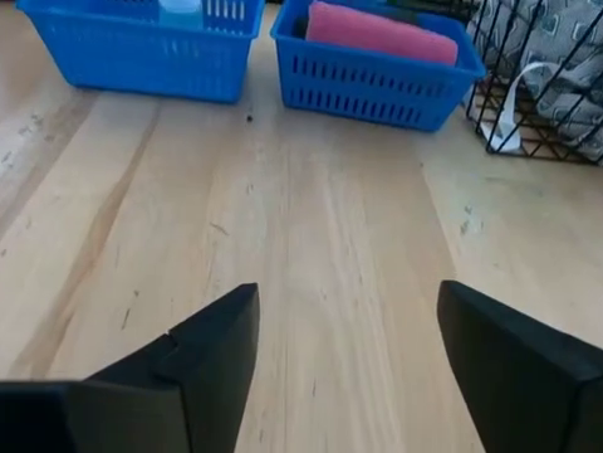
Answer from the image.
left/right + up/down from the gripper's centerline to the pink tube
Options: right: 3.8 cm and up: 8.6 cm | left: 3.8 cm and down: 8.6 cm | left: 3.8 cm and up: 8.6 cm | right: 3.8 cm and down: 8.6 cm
right: 3.8 cm and up: 8.6 cm

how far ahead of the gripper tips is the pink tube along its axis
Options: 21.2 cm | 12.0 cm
21.2 cm

